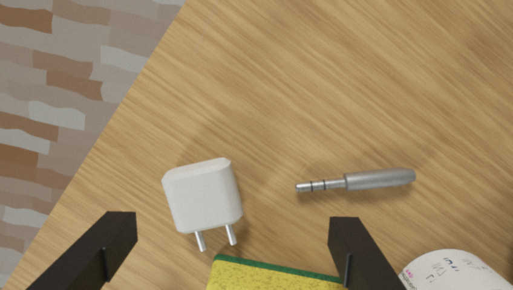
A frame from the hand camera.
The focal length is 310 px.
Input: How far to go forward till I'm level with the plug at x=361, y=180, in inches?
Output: 1.2 in
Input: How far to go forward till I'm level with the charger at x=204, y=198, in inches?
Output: 0.9 in
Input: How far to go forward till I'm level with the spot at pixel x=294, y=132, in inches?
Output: 1.7 in
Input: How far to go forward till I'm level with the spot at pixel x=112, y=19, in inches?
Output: 1.8 in
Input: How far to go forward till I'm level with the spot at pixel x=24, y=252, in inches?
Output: 1.7 in
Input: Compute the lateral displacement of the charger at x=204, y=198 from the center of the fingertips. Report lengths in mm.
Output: left by 18 mm
